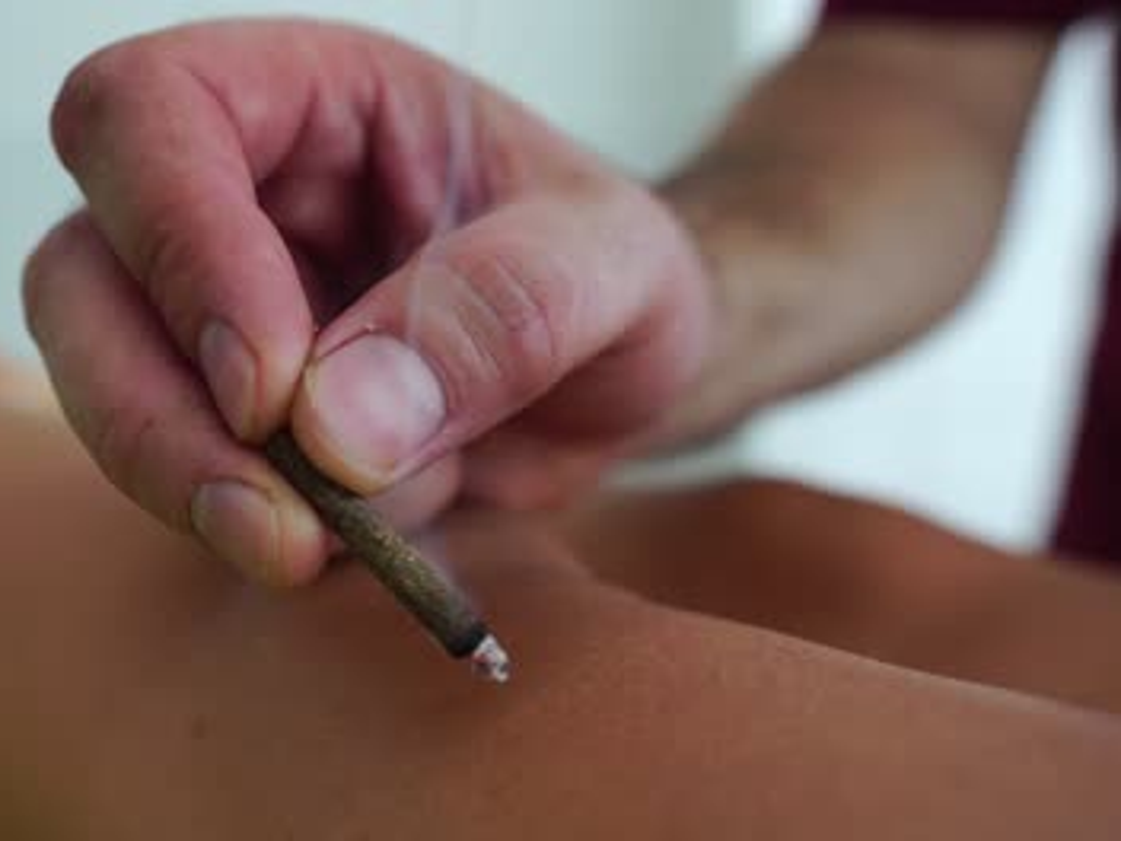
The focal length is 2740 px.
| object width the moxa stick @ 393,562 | 6 millimeters |
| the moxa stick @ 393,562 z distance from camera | 352 millimeters |
